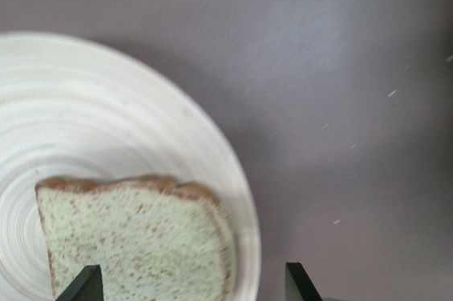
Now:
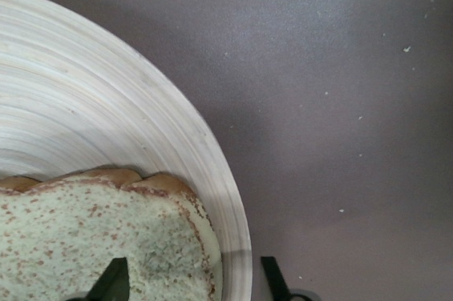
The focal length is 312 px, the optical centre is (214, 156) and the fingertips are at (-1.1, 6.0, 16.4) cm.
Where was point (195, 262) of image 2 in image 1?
[215, 252]
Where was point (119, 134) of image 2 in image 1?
[161, 151]
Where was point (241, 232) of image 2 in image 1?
[252, 225]
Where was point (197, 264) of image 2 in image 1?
[217, 254]
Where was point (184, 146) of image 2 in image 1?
[211, 162]
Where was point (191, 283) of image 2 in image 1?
[211, 269]
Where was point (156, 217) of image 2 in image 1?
[188, 215]
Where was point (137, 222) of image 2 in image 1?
[173, 219]
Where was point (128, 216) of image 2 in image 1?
[167, 214]
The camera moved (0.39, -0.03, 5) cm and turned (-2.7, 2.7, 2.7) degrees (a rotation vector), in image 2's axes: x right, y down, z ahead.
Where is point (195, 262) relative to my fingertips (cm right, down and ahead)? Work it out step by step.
Match in image 1: (215, 252)
Lens distortion: small
With the camera's turn undone = (215, 252) rotated by (2.7, -2.7, -2.7) degrees = (204, 236)
Parallax in y = 236 - 262 = -26 px
Pixels from centre = 236 - 156 = 80 px
Depth = (focal length · move down - pixels from centre · move ahead) / parallax = (312 · (-0.03) - 80 · 5) / (-26) = (-9.36 - 400) / (-26) = -409.36 / (-26) = 15.7 cm
Right of the camera = (x - centre x) · depth / focal length = (195 - 214) · 15.7 / 312 = -1.0 cm
Down from the camera = (y - centre y) · depth / focal length = (262 - 156) · 15.7 / 312 = 5.3 cm
From the fingertips = (right, down, depth) - fingertips = (-1.0, 5.3, 15.7) - (-1.1, 6.0, 16.4) = (0.1, -0.7, -0.7) cm
If I closed now, would that point be between the fingertips? yes
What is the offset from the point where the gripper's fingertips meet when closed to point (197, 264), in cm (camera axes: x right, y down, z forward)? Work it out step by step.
Match in image 1: (217, 254)
Lens distortion: small
With the camera's turn undone = (217, 254) rotated by (2.7, -2.7, -2.7) degrees = (207, 238)
Parallax in y = 238 - 264 = -26 px
Pixels from centre = 238 - 156 = 82 px
Depth = (focal length · move down - pixels from centre · move ahead) / parallax = (312 · (-0.03) - 82 · 5) / (-26) = (-9.36 - 410) / (-26) = -419.36 / (-26) = 16.1 cm
Right of the camera = (x - centre x) · depth / focal length = (197 - 214) · 16.1 / 312 = -0.9 cm
Down from the camera = (y - centre y) · depth / focal length = (264 - 156) · 16.1 / 312 = 5.6 cm
From the fingertips = (right, down, depth) - fingertips = (-0.9, 5.6, 16.1) - (-1.1, 6.0, 16.4) = (0.2, -0.4, -0.3) cm
If I closed now, would that point be between the fingertips? yes
